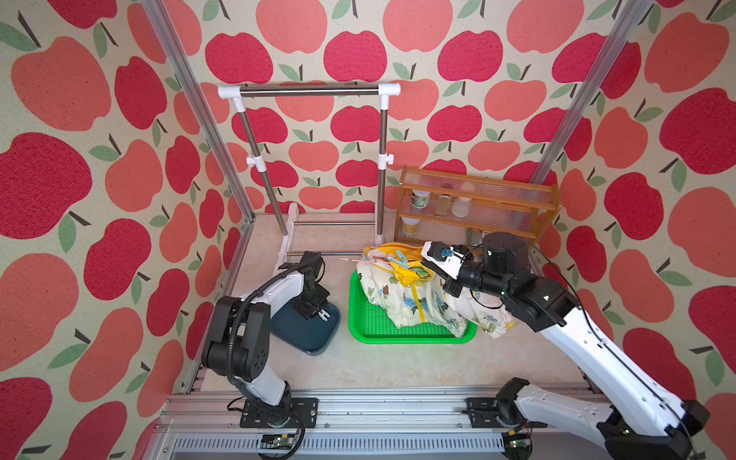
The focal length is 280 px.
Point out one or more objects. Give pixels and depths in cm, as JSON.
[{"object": "aluminium frame post", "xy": [227, 161], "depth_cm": 103.8}, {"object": "white plastic bottle", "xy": [461, 206], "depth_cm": 100.8}, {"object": "white and steel clothes rack", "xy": [255, 160], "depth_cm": 82.0}, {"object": "small glass jar", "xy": [443, 199], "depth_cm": 97.0}]
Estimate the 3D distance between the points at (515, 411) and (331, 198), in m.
0.952
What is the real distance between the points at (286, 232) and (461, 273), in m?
0.730
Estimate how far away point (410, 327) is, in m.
0.905
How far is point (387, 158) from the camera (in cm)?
82.2
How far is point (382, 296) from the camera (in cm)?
89.9
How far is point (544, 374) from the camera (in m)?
0.815
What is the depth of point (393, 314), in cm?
88.6
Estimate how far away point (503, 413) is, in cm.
66.9
